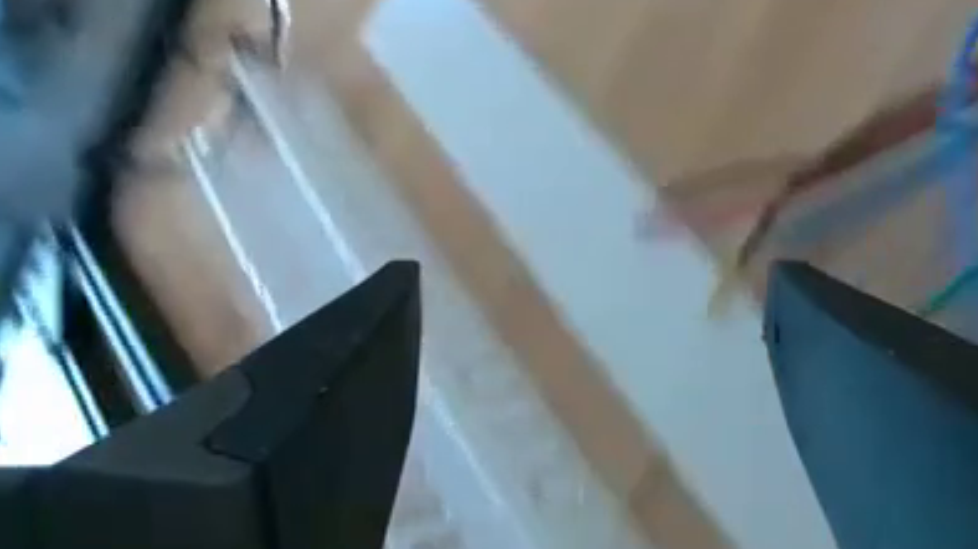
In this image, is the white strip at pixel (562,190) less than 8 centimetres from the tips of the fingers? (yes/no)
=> no
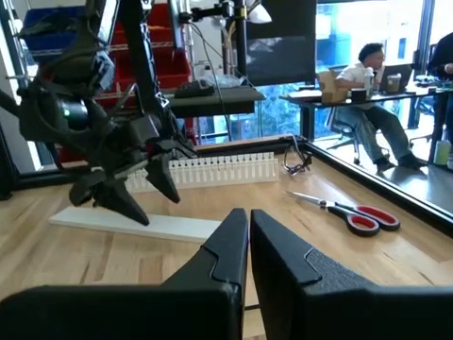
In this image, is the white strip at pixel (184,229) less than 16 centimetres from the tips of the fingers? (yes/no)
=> no
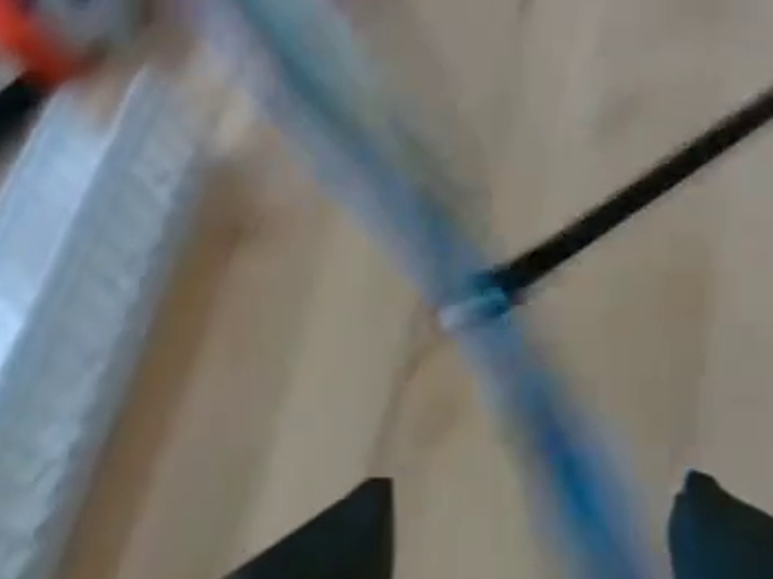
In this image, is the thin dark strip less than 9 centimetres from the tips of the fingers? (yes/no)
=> no
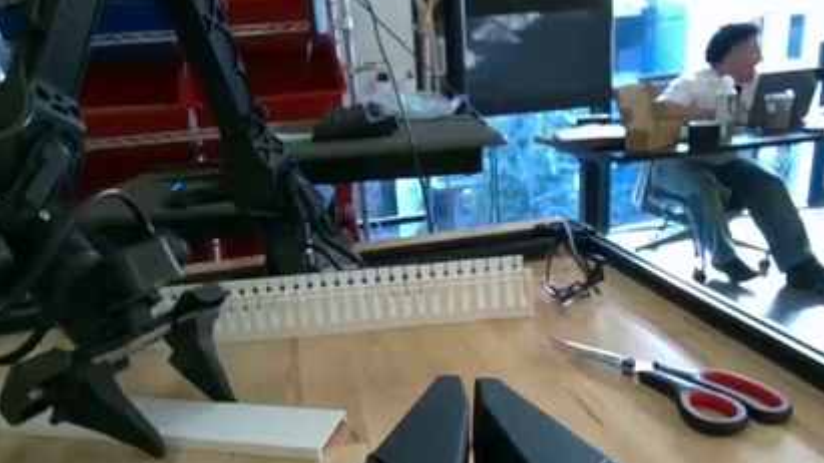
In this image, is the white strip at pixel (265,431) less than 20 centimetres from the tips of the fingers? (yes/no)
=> no
